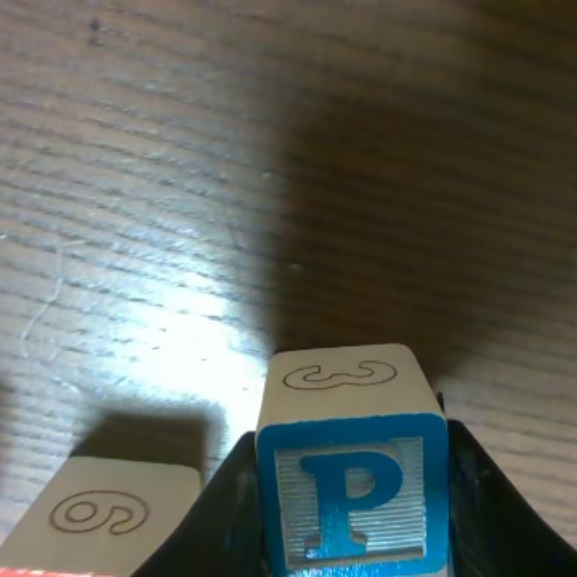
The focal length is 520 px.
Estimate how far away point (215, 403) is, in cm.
11.1
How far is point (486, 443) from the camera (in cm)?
11.5
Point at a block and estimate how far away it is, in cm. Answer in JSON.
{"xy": [351, 427], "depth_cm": 7.8}
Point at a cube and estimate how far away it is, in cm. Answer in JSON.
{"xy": [106, 513], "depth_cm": 9.9}
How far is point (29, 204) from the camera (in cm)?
9.7
